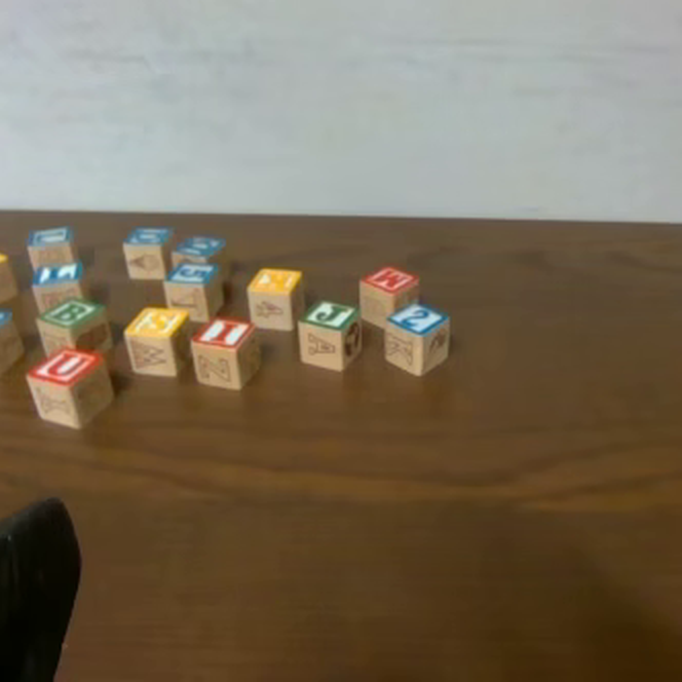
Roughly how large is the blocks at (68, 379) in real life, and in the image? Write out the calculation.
True size ≈ 4.3 cm
Edges: (61, 352), (82, 425)
Apparent size = √((82 - 61)² + (425 - 352)²) = 76 px
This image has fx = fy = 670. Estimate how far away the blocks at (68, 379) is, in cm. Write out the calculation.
Depth = focal length · true size / apparent size = 670 · 4.3 / 76 = 37.9 cm
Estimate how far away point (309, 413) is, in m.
0.38
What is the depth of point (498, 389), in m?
0.40
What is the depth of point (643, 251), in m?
0.56
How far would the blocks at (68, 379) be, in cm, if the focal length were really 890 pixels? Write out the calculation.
Depth = focal length · true size / apparent size = 890 · 4.3 / 76 = 50.4 cm
